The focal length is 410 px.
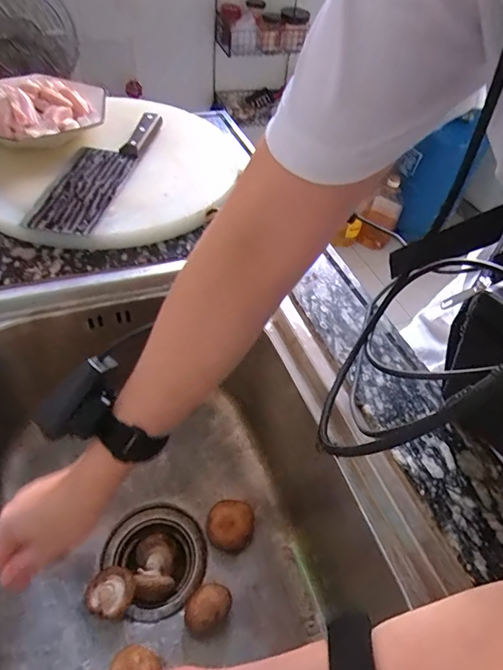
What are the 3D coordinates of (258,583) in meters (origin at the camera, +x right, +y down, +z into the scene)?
(0.007, 0.266, 0.439)

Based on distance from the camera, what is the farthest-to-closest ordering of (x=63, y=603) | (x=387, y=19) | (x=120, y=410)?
(x=63, y=603) → (x=120, y=410) → (x=387, y=19)

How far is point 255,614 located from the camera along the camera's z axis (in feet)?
1.370

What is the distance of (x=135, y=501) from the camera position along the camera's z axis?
478 mm

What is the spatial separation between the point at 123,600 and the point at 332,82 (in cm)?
46.4

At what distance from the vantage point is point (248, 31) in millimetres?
1153

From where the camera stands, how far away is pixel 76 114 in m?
0.582

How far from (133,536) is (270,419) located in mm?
206

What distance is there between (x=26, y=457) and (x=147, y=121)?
19.40 inches

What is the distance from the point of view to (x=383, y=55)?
195mm

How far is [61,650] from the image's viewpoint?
385 millimetres

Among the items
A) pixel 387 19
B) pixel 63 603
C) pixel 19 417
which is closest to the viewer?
pixel 387 19

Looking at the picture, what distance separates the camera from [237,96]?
53.89 inches

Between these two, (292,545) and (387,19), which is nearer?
(387,19)

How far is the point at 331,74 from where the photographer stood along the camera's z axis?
206 mm

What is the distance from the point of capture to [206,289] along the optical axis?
27.4 cm

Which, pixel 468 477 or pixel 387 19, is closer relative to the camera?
pixel 387 19

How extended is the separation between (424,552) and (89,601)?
0.322 metres

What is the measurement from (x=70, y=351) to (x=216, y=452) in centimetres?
21.5

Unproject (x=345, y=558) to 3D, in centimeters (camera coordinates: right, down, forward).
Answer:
(10.1, 23.9, 43.9)

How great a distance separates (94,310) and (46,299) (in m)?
0.048

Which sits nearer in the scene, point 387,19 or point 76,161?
point 387,19

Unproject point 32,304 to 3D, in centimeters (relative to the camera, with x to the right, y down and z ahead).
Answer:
(-22.8, -3.1, 42.6)
